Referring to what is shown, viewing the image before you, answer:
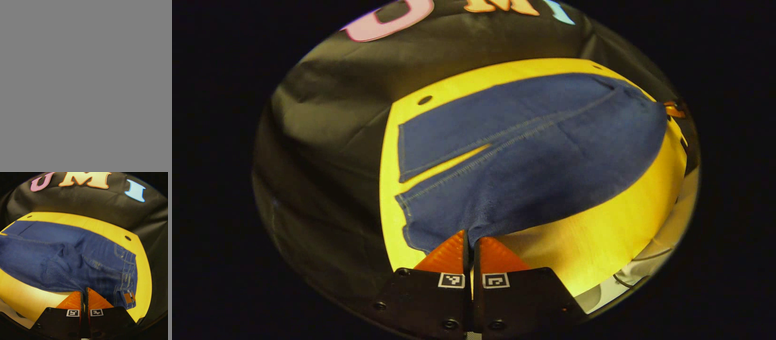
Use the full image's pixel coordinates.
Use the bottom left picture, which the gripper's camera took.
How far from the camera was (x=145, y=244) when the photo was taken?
0.595 m

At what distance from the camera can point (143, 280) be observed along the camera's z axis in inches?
10.28

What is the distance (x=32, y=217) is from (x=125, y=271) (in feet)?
2.554

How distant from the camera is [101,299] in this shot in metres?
0.098

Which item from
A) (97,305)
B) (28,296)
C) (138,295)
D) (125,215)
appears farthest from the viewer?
(125,215)

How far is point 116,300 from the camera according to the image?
17.8 centimetres

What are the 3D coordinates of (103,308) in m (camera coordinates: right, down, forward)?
(0.026, 0.078, 0.074)

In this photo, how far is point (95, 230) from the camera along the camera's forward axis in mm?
448

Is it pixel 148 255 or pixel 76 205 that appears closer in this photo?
pixel 76 205

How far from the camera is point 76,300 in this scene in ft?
0.321

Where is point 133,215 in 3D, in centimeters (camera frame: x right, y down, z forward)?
(40.1, -38.1, 42.4)

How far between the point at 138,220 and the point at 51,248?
0.695m

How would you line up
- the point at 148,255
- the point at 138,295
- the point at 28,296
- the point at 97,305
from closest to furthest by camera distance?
the point at 97,305
the point at 28,296
the point at 138,295
the point at 148,255

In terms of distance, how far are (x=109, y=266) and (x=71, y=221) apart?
431mm

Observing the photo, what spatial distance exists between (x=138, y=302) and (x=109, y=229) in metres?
0.545

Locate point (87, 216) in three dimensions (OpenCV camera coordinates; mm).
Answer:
(26, -371, 539)

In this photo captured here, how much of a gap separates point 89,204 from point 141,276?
628 mm

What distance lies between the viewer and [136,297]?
20.4cm

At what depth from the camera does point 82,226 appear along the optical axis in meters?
0.454

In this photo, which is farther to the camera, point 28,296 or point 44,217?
point 44,217

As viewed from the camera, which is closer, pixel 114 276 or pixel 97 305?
pixel 97 305

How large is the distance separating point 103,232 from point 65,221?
0.276 metres

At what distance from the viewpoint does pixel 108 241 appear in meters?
0.363
